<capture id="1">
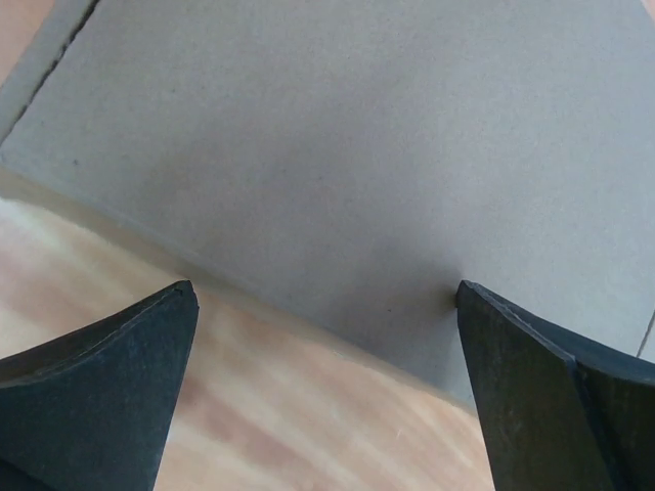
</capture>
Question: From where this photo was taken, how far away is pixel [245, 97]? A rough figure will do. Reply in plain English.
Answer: In camera coordinates, pixel [245, 97] has a depth of 12 centimeters.

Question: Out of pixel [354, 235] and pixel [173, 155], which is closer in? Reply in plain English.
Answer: Looking at pixel [354, 235] and pixel [173, 155], what sits nearer the lens is pixel [173, 155].

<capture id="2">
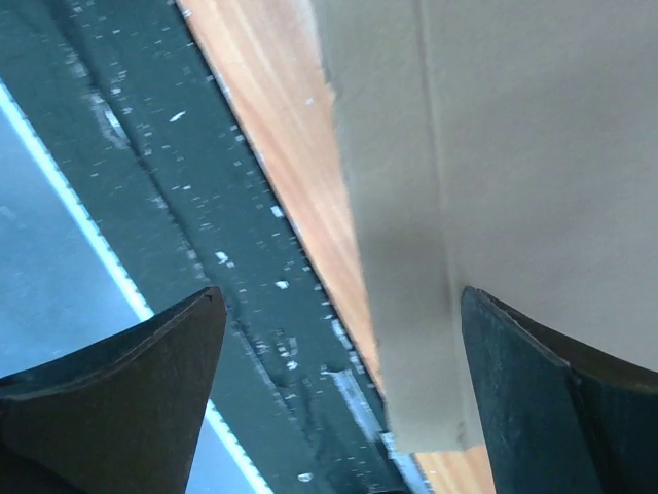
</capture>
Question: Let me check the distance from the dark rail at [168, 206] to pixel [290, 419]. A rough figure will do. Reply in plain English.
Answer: Taking depth into account, the dark rail at [168, 206] and pixel [290, 419] are 16 centimeters apart.

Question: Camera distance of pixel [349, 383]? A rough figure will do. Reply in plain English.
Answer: Pixel [349, 383] has a depth from the camera of 27 centimeters.

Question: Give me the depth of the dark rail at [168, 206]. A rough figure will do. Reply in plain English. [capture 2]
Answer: The distance between the lens and the dark rail at [168, 206] is 25 centimeters.

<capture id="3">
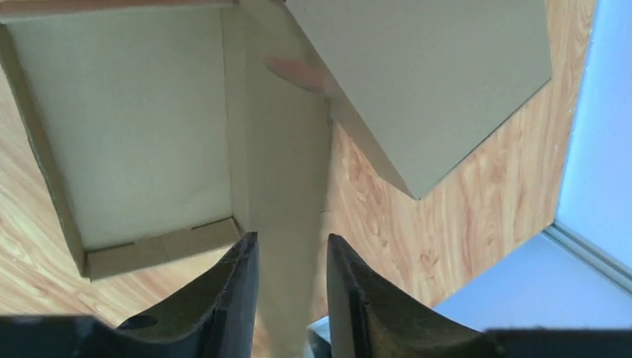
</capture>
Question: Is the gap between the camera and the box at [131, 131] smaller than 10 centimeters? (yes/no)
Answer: no

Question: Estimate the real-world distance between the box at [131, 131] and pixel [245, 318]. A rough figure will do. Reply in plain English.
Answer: The distance of the box at [131, 131] from pixel [245, 318] is about 24 centimeters.

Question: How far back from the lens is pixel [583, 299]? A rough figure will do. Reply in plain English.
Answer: The estimated depth of pixel [583, 299] from the camera is 74 centimeters.

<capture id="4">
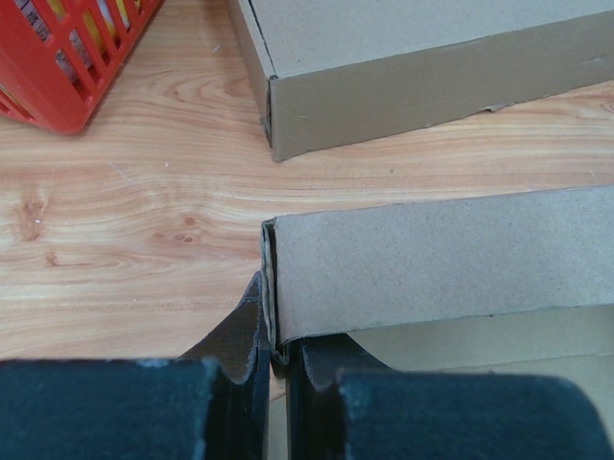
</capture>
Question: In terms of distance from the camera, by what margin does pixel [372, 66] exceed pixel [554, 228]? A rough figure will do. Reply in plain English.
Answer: The front-to-back separation from pixel [554, 228] back to pixel [372, 66] is 12 centimeters.

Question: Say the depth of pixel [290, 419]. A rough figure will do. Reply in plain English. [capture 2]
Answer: The depth of pixel [290, 419] is 29 centimeters.

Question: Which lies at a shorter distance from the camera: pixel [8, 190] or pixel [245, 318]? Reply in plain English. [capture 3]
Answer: Comparing pixel [8, 190] and pixel [245, 318], the smaller distance from the camera belongs to pixel [245, 318].

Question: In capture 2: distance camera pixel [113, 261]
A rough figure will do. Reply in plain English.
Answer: The z-distance from the camera to pixel [113, 261] is 28 centimeters.

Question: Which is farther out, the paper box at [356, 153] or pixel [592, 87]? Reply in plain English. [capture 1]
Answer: In terms of distance to the camera, between the paper box at [356, 153] and pixel [592, 87] the larger belongs to pixel [592, 87].

